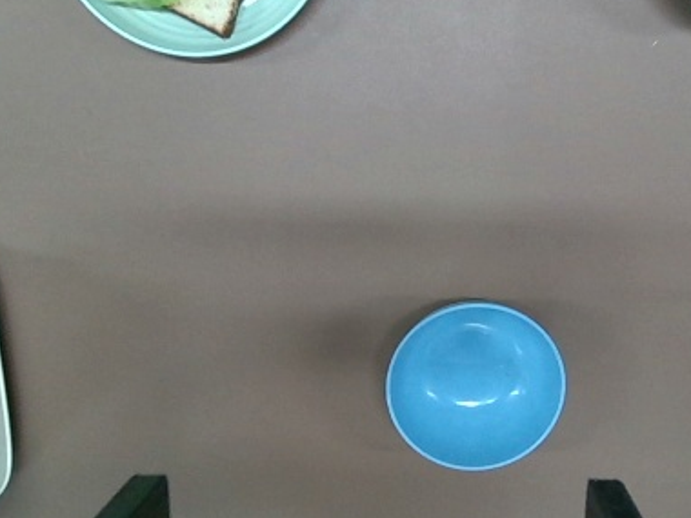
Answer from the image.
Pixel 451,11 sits 50.8 cm from the camera.
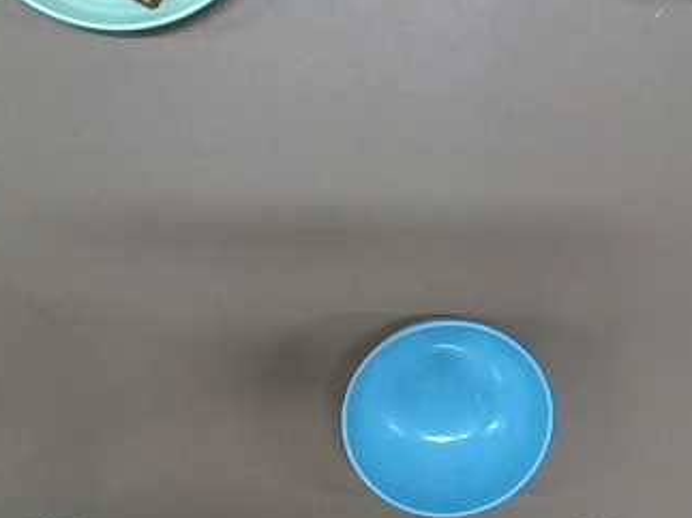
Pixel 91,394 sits 58.3 cm from the camera.
